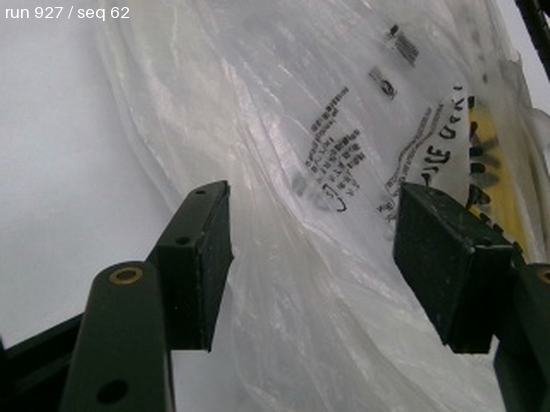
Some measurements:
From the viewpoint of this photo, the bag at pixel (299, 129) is 183 millimeters away.
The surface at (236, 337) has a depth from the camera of 138 millimeters.
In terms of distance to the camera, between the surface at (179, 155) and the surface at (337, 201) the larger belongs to the surface at (337, 201).
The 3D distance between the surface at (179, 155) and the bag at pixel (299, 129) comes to 63 millimeters.
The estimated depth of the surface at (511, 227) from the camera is 184 millimeters.
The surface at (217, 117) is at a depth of 159 millimeters.
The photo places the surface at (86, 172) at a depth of 134 millimeters.
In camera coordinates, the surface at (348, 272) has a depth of 168 millimeters.
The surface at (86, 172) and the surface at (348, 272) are 114 millimeters apart.
